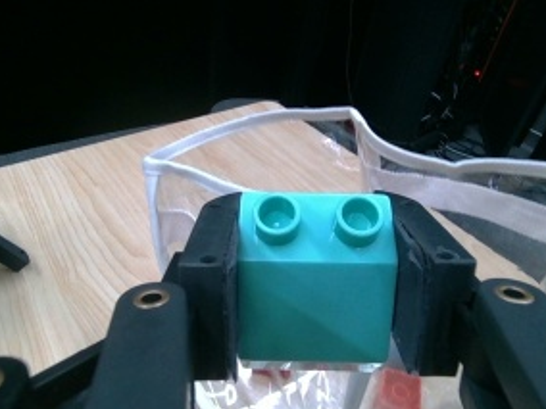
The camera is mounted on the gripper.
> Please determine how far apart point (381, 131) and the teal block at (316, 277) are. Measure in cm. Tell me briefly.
Measured in 3D, the distance from point (381, 131) to the teal block at (316, 277) is 173.6 cm.
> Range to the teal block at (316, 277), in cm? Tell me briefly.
The teal block at (316, 277) sits 8.4 cm from the camera.
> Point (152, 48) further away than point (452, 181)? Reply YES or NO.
YES
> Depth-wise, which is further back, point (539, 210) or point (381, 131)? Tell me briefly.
Between point (539, 210) and point (381, 131), the object deeper in the scene is point (381, 131).
